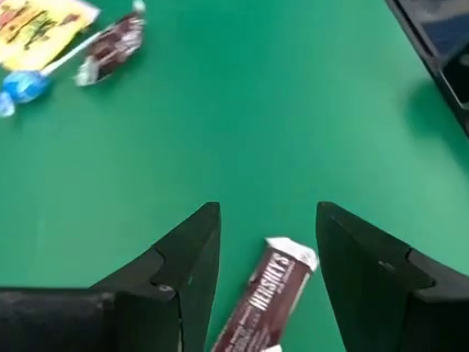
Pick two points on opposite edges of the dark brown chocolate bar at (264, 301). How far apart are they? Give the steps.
True size ≈ 2.7 cm
Edges: (244, 291), (291, 314)
Size in the image = sqrt((291 - 244)^2 + (314 - 291)^2) = 52 px
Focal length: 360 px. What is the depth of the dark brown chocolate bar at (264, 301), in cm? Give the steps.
Depth = focal length * true size / size in the image = 360 * 2.7 / 52 = 18.7 cm
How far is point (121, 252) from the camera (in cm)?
19.7
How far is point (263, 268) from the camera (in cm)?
19.4
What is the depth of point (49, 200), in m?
0.205
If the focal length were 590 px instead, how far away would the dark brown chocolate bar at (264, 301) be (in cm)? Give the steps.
Depth = focal length * true size / size in the image = 590 * 2.7 / 52 = 30.6 cm
